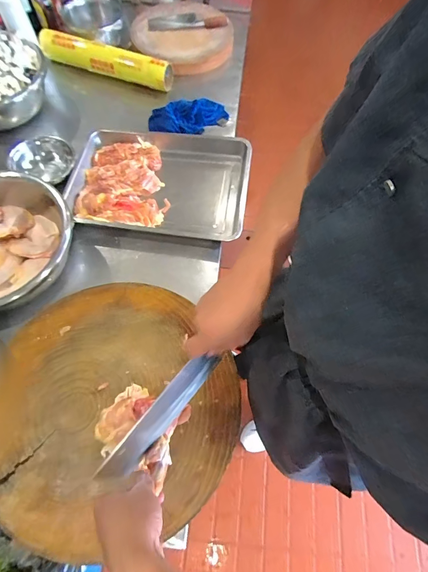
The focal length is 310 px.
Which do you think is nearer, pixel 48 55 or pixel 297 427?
pixel 297 427

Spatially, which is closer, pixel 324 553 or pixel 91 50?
pixel 91 50

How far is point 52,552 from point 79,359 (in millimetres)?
291

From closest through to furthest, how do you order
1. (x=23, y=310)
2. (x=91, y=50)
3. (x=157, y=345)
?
(x=157, y=345) → (x=23, y=310) → (x=91, y=50)

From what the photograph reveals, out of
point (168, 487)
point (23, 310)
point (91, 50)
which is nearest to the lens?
point (168, 487)

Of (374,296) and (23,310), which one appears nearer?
(374,296)

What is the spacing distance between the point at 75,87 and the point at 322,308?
48.60 inches

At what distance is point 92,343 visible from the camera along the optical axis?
23.72 inches

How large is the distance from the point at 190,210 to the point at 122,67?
572 mm

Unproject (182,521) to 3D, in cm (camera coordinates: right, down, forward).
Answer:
(-4.9, 36.7, 47.5)

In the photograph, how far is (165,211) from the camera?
861 millimetres

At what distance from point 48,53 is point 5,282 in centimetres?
86.3

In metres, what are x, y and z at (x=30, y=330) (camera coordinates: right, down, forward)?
(-0.371, 0.090, 0.624)

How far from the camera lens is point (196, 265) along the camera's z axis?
0.800 m

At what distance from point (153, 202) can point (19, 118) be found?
20.39 inches

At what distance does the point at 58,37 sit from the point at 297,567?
2.080 meters

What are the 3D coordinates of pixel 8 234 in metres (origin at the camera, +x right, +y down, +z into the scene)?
(-0.489, -0.121, 0.740)

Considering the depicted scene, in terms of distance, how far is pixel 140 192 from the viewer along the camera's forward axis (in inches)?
34.65

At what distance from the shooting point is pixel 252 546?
1176mm

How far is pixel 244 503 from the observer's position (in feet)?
4.062

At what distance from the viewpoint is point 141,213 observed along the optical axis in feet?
2.779

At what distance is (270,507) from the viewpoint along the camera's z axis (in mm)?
1238

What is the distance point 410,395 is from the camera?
0.633ft
